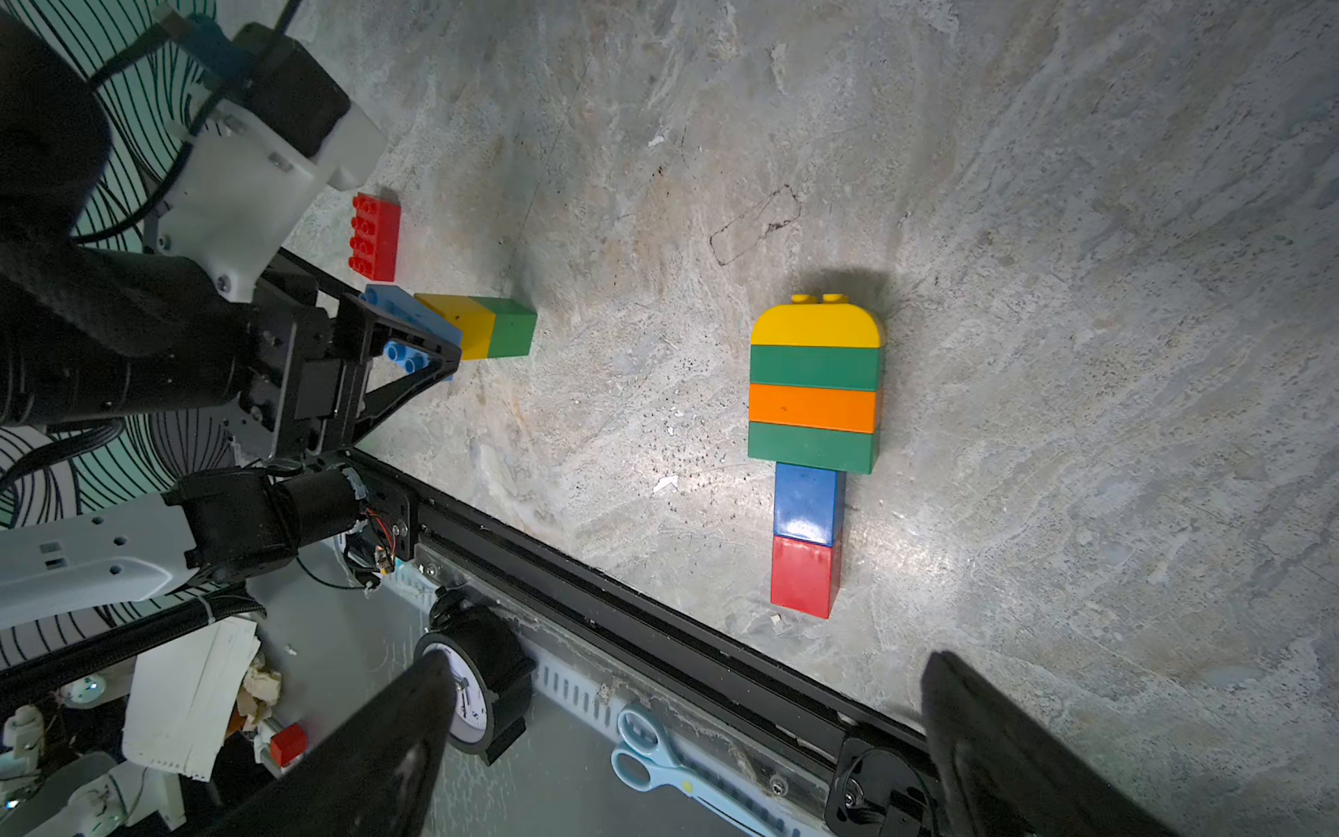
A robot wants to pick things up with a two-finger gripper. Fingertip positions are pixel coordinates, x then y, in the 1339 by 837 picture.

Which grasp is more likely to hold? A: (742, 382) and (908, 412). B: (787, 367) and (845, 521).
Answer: A

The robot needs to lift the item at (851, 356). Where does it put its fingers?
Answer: [[745, 444], [900, 463]]

